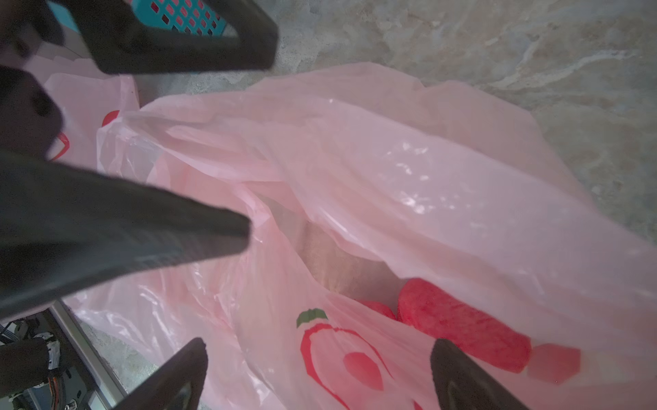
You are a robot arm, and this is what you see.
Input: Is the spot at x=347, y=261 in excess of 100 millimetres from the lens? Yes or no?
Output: Yes
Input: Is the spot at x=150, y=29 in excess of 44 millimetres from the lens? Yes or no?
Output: Yes
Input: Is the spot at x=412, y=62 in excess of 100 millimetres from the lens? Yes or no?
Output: Yes
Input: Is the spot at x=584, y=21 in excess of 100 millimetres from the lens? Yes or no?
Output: Yes
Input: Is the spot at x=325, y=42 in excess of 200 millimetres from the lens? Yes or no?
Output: Yes
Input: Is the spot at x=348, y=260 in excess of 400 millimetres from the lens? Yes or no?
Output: No
